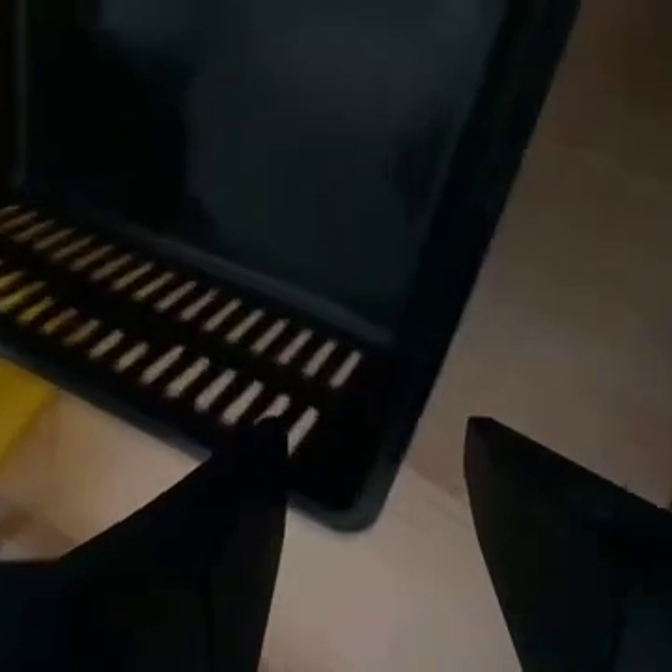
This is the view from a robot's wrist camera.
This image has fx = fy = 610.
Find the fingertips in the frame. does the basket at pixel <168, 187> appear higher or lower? higher
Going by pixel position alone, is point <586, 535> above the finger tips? no
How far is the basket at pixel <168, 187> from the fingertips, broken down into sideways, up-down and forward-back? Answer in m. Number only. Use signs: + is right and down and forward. [-0.055, -0.039, 0.070]
